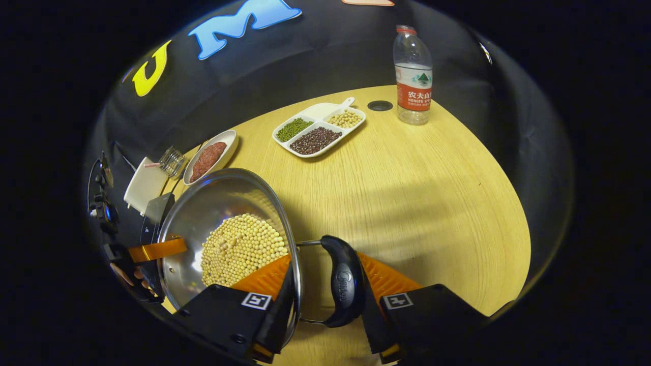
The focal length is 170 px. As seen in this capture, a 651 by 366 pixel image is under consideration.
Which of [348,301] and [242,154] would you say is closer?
[348,301]

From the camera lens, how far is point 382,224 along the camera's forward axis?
0.527 feet

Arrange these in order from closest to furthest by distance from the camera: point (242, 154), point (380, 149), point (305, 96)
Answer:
1. point (380, 149)
2. point (242, 154)
3. point (305, 96)

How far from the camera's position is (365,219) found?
0.170 metres

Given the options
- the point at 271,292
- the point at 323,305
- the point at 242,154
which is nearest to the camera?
the point at 271,292

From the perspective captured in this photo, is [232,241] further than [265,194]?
Yes

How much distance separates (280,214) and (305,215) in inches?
2.94

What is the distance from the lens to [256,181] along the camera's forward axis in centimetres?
15.0

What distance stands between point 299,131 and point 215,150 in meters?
0.261

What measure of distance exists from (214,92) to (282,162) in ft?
1.453

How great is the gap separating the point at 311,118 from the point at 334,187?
18.7 cm

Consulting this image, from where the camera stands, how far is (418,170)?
187 millimetres

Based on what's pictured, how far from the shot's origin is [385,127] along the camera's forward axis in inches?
10.00

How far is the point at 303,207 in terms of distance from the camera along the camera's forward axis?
7.92 inches

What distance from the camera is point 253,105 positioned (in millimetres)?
431

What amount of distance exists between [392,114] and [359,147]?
0.127 meters

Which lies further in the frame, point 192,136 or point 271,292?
point 192,136

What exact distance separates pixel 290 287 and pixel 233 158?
0.357 metres

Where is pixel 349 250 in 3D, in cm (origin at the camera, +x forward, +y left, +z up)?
(11.0, -1.7, -5.3)

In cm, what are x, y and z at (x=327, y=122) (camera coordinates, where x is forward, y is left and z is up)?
(27.2, -0.2, 13.0)

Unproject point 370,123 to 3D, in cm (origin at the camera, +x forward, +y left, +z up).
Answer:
(27.0, -8.0, 13.1)

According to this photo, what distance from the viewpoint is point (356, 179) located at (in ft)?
0.672

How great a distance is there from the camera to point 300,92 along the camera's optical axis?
16.25 inches
